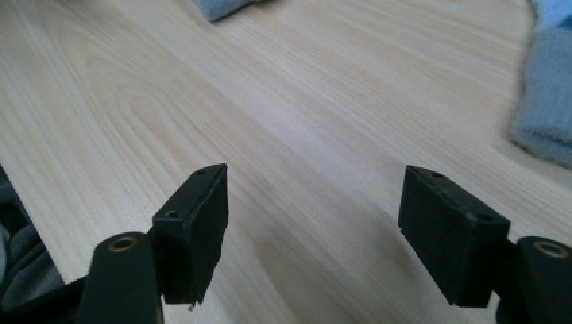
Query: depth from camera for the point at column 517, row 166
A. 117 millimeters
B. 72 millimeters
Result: A
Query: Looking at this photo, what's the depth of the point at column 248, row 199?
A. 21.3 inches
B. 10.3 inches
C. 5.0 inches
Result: C
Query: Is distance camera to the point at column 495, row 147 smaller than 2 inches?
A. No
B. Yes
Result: A
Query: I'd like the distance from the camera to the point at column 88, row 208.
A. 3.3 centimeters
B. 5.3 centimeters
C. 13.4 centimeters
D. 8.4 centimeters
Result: C
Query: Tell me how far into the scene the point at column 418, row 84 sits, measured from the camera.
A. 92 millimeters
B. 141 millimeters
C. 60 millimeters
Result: B
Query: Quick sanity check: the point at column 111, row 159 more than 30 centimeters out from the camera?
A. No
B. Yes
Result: A
